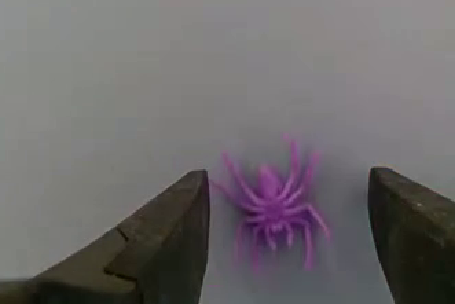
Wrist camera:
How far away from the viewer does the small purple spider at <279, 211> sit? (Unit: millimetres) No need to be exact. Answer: 113
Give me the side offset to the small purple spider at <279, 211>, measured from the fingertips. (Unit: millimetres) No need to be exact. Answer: 2 to the left
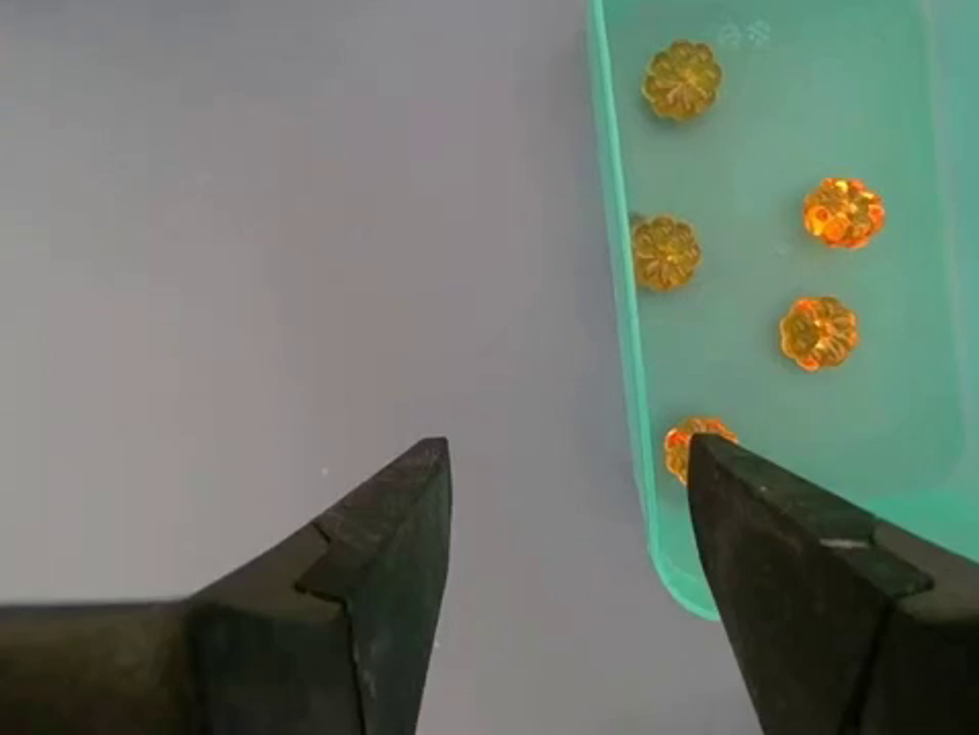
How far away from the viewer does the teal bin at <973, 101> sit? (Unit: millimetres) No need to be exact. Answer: 203
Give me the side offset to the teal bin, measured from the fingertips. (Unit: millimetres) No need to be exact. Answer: 134 to the right
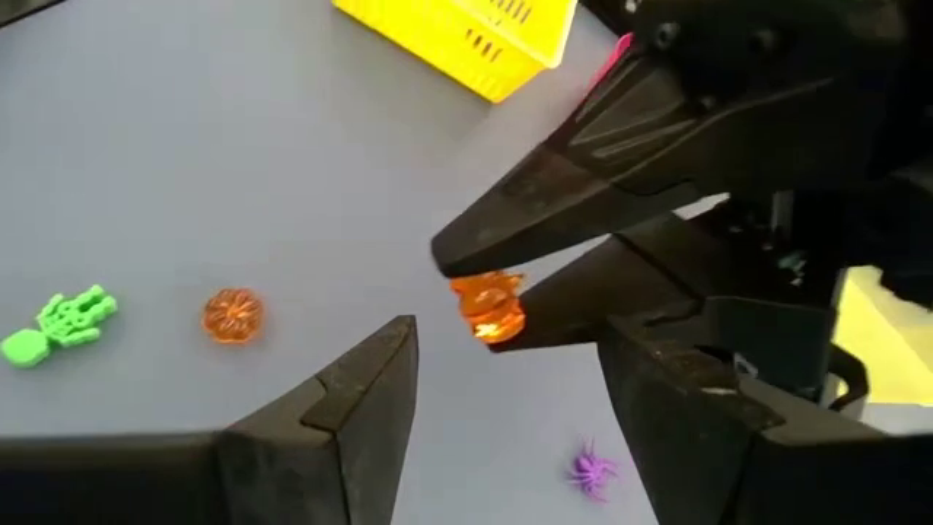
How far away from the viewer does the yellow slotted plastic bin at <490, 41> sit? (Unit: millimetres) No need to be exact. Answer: 279
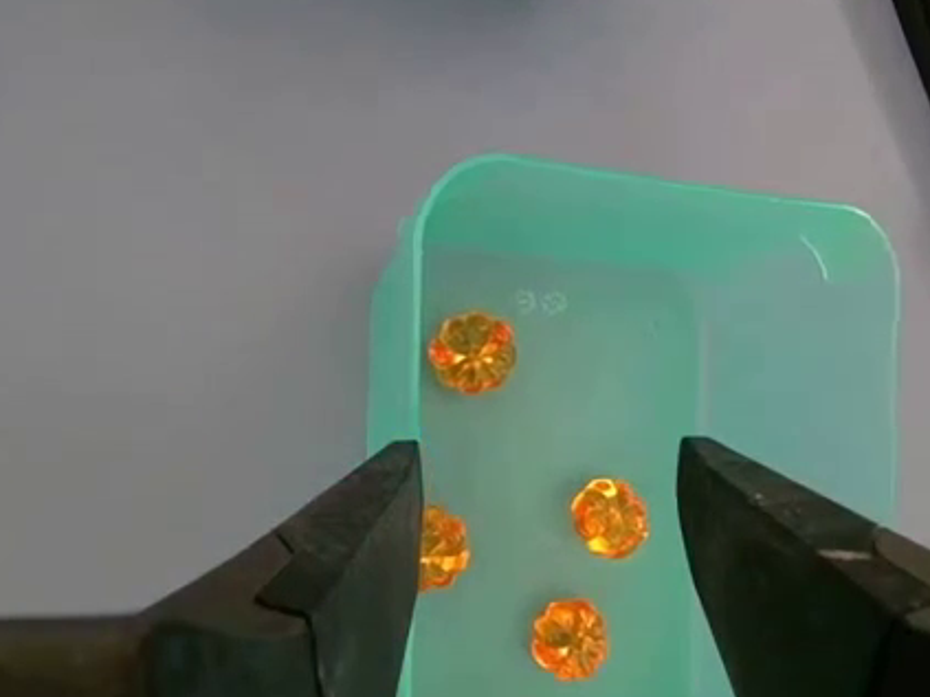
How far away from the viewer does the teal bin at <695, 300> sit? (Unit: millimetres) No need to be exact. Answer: 228
